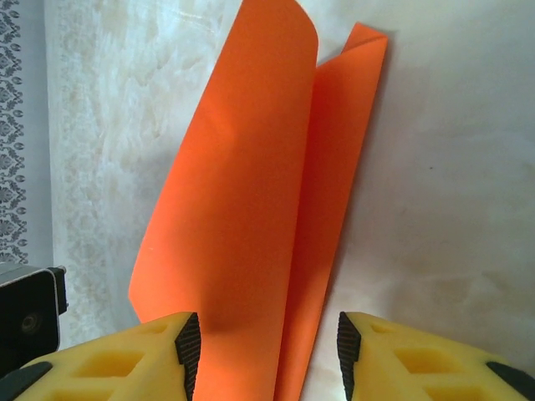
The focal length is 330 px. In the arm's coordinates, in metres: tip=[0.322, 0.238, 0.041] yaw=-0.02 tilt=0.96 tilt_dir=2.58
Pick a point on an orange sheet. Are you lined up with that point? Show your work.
Orange sheet: pixel (238, 246)
Spot straight below the gripper: (336, 306)
Offset right in the picture: about -0.015 m
Offset up in the picture: about 0.022 m
Picture right, in the arm's axes = (cos(yaw), sin(yaw)) = (cos(-0.02), sin(-0.02)) = (1.000, -0.020)
Picture up, in the arm's axes = (-sin(yaw), cos(yaw)) = (0.020, 1.000)
Move = offset right * picture right + offset up * picture up = -0.015 * (1.000, -0.020) + 0.022 * (0.020, 1.000) = (-0.015, 0.022) m
New position = tip + move = (0.322, 0.238) + (-0.015, 0.022) = (0.307, 0.260) m
Length of the move = sqrt((-0.015)^2 + 0.022^2) = 0.027 m
Lined up (within 0.02 m)? 0.027 >= 0.02, so no
